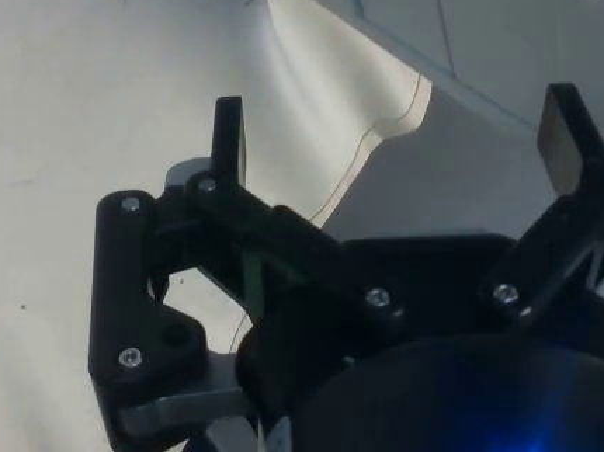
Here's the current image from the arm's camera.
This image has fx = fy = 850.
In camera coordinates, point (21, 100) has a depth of 49.6 cm.
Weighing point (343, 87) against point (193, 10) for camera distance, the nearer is point (193, 10).
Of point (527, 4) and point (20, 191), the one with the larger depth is point (20, 191).
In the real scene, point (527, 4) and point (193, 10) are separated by 24.6 cm, point to point.
